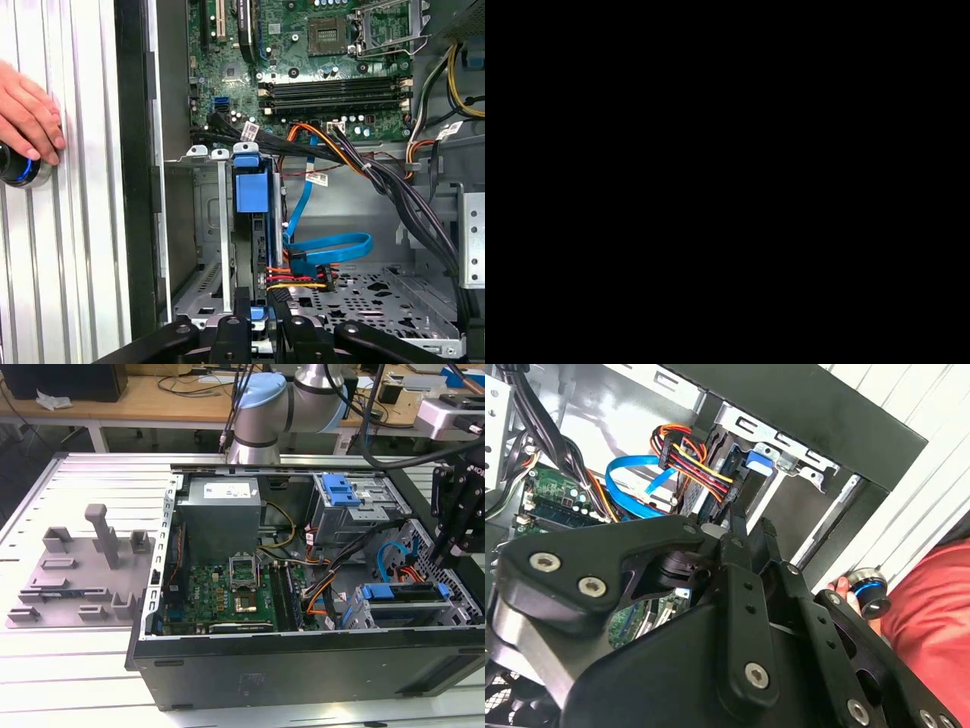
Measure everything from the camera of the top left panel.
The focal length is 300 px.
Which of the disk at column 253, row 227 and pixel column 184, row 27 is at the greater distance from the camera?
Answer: pixel column 184, row 27
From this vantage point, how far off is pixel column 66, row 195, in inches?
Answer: 15.6 in
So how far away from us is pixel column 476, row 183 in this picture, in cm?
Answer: 22.4 cm
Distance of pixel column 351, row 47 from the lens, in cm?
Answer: 32.8 cm
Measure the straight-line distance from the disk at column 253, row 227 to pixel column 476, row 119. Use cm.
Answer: 24.5 cm
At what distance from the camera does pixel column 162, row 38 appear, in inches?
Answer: 10.4 in
